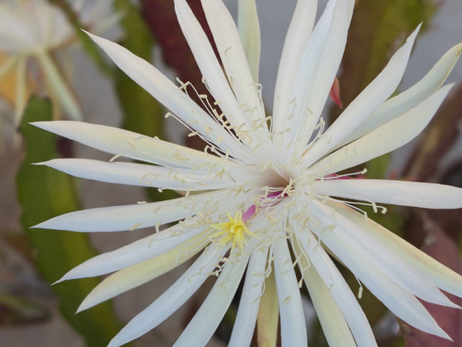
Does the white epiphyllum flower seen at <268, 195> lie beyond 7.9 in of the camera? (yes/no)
Yes.
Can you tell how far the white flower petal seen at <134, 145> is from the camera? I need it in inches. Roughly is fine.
12 in.
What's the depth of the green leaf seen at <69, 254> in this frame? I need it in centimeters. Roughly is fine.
39 cm.
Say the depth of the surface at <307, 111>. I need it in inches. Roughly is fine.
12 in.
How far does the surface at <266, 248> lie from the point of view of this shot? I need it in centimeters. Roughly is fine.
32 cm.
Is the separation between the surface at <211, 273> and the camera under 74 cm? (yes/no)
Yes.
